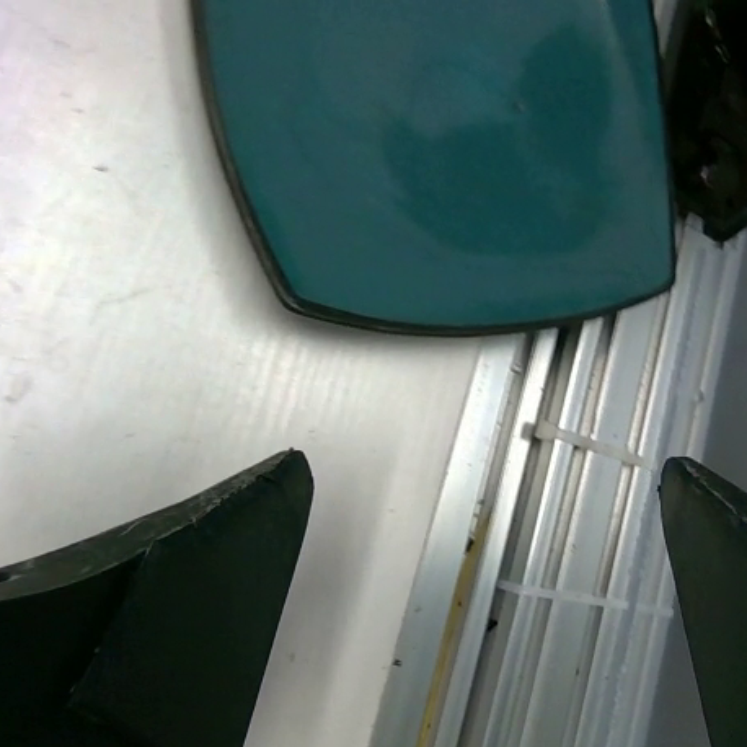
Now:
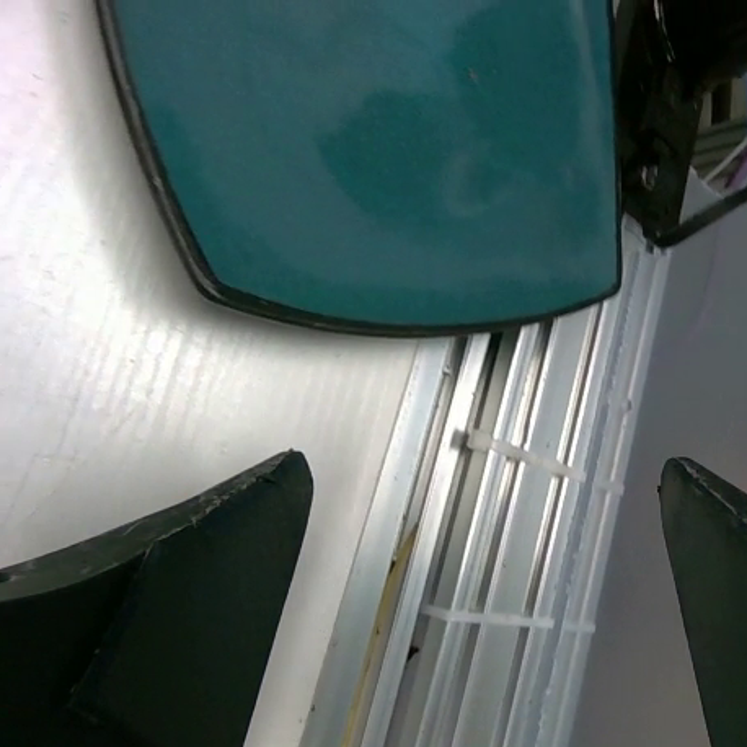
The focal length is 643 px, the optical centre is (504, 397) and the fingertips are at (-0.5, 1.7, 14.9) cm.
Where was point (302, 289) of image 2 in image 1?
[366, 298]
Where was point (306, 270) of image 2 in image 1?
[370, 283]
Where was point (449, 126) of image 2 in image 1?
[501, 150]
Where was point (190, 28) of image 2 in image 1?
[273, 100]
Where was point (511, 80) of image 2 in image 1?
[558, 102]
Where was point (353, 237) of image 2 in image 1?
[411, 252]
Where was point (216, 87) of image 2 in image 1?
[294, 142]
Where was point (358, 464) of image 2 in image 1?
[427, 452]
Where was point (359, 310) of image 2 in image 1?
[418, 314]
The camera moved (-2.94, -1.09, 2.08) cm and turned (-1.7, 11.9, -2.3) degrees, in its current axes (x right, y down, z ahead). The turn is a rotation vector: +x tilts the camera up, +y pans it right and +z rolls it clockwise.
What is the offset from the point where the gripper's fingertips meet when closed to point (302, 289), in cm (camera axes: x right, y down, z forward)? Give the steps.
Match in image 1: (366, 298)
Lens distortion: small
Without the rotation = (366, 298) rotated by (1.7, -11.9, 2.3) degrees = (221, 262)
Parallax in x = 221 − 302 = -81 px
Pixels from centre = 221 − 504 = -283 px
Depth = (focal length × move right − pixels from centre × move ahead) ÷ parallax = (643 × (-2.94) − (-283) × 2.08) ÷ (-81) = (-1890.42 − (-588.64)) ÷ (-81) = -1301.78 ÷ (-81) = 16.1 cm
Right of the camera = (x − centre x) × depth ÷ focal length = (302 − 504) × 16.1 ÷ 643 = -5.1 cm
Down from the camera = (y − centre y) × depth ÷ focal length = (289 − 397) × 16.1 ÷ 643 = -2.7 cm
From the fingertips = (right, down, depth) − fingertips = (-5.1, -2.7, 16.1) − (-0.5, 1.7, 14.9) = (-4.6, -4.4, 1.2) cm
Between the fingers? no
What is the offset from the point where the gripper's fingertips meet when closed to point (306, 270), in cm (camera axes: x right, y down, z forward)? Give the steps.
Match in image 1: (370, 283)
Lens distortion: small
Without the rotation = (370, 283) rotated by (1.7, -11.9, 2.3) degrees = (226, 246)
Parallax in x = 226 − 306 = -80 px
Pixels from centre = 226 − 504 = -278 px
Depth = (focal length × move right − pixels from centre × move ahead) ÷ parallax = (643 × (-2.94) − (-278) × 2.08) ÷ (-80) = (-1890.42 − (-578.24)) ÷ (-80) = -1312.18 ÷ (-80) = 16.4 cm
Right of the camera = (x − centre x) × depth ÷ focal length = (306 − 504) × 16.4 ÷ 643 = -5.1 cm
Down from the camera = (y − centre y) × depth ÷ focal length = (270 − 397) × 16.4 ÷ 643 = -3.2 cm
From the fingertips = (right, down, depth) − fingertips = (-5.1, -3.2, 16.4) − (-0.5, 1.7, 14.9) = (-4.6, -4.9, 1.5) cm
Between the fingers? no
